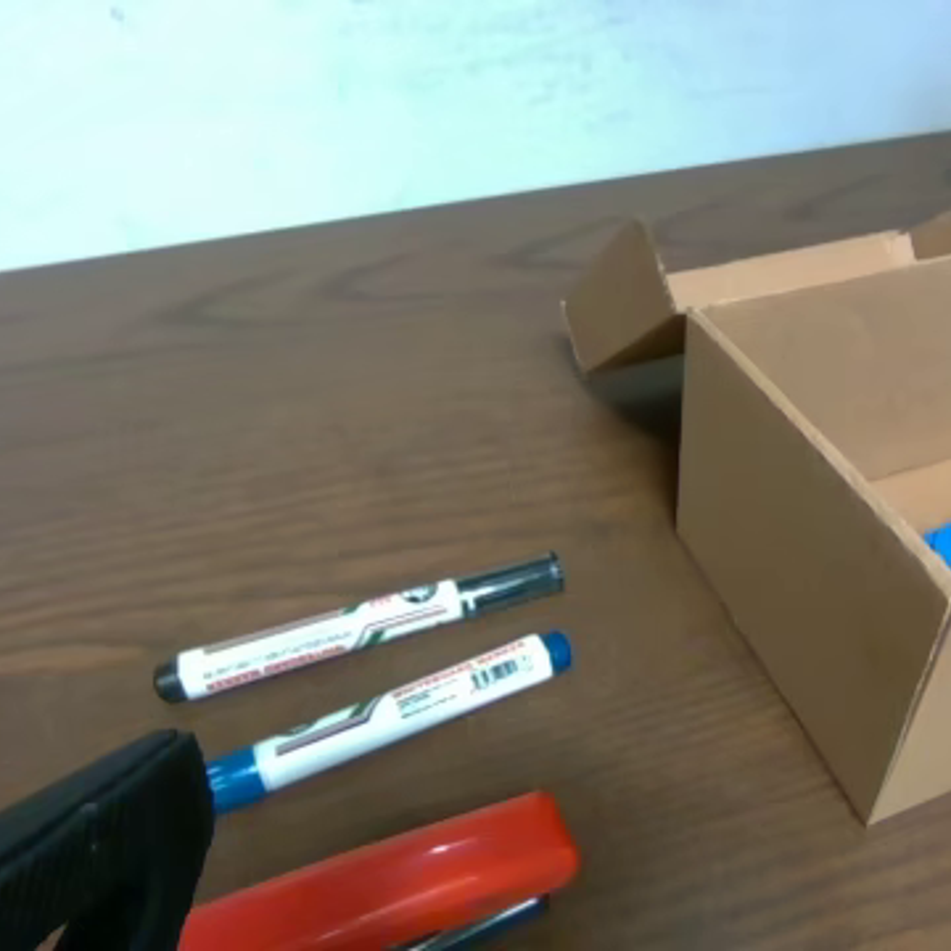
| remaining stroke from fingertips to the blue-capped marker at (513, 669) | 5.9 inches. |
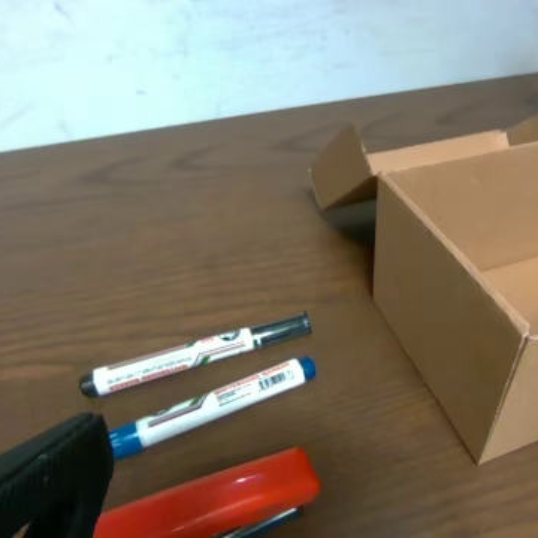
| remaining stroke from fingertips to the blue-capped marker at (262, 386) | 5.7 inches. |
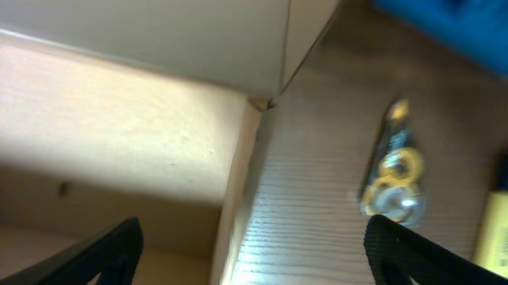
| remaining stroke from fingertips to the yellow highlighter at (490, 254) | 3.2 inches. |
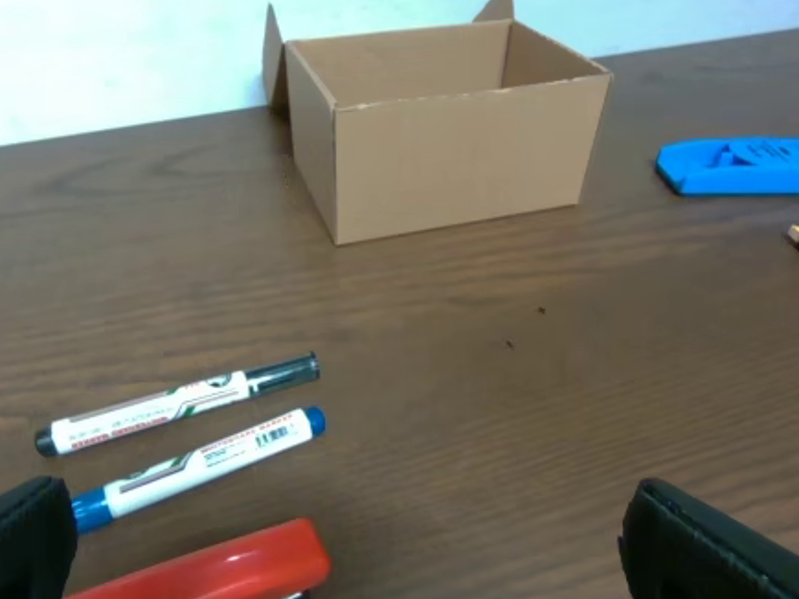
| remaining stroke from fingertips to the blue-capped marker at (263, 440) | 5.8 inches. |
